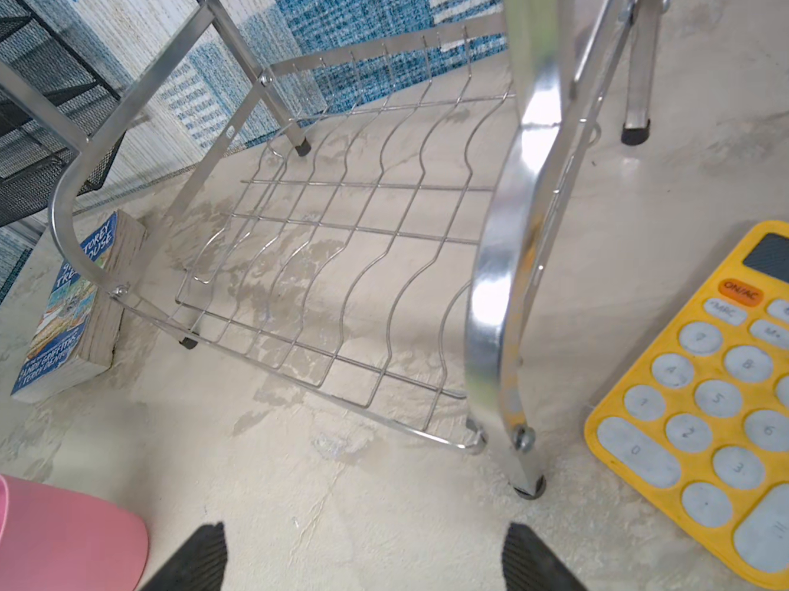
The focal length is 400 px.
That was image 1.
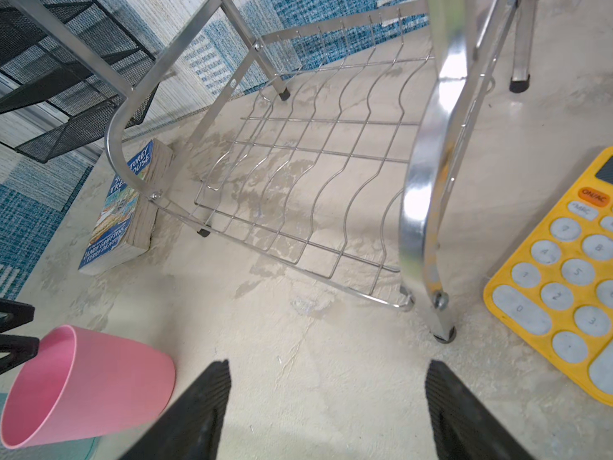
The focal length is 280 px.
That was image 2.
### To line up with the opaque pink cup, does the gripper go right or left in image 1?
left

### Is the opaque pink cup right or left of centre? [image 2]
left

